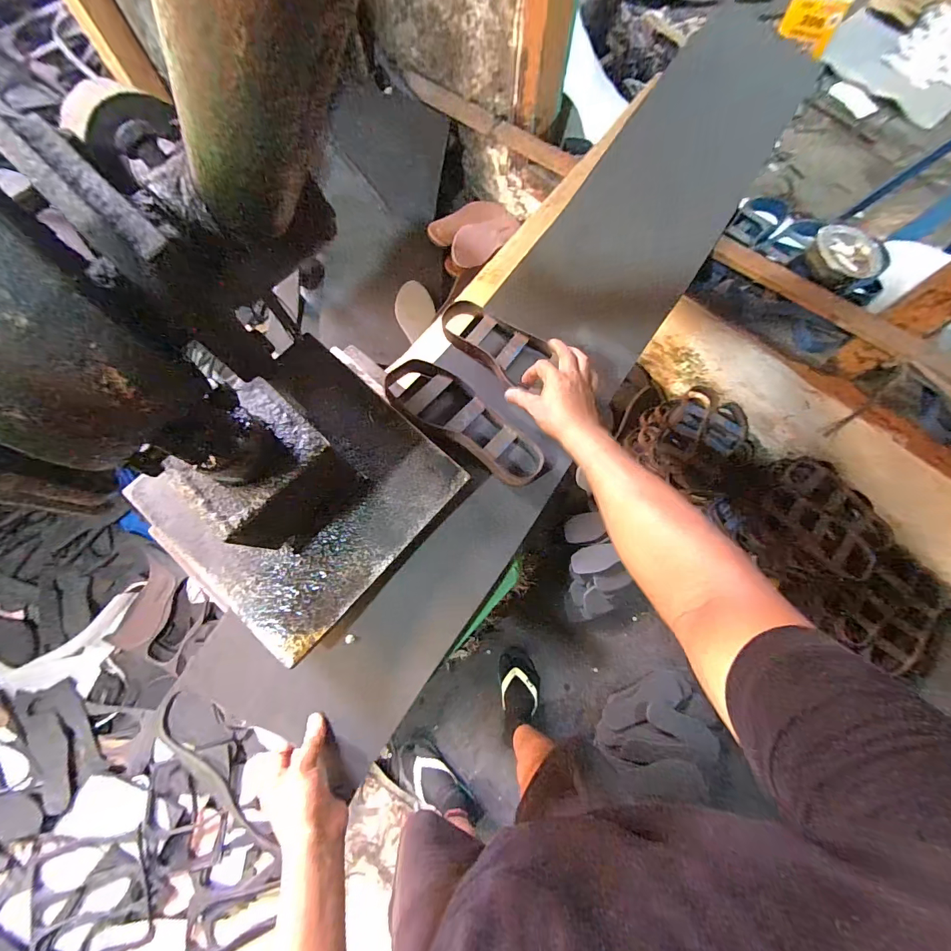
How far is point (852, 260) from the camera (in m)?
0.70
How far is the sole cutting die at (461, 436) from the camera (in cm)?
58.1
